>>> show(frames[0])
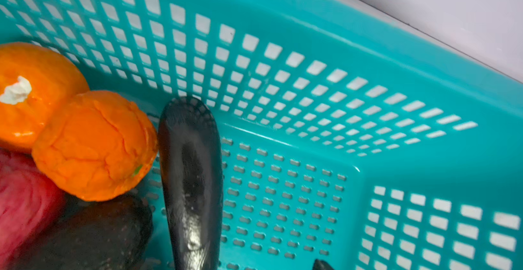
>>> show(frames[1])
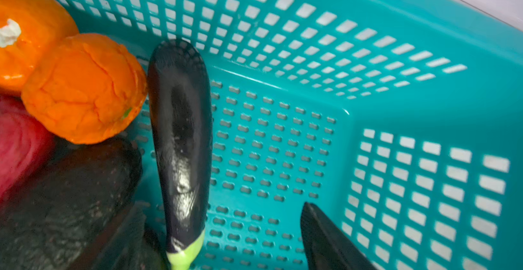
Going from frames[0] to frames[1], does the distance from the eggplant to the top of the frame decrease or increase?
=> Decrease
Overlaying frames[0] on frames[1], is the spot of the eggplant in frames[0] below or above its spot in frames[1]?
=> Below
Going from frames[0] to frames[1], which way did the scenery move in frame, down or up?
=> Up
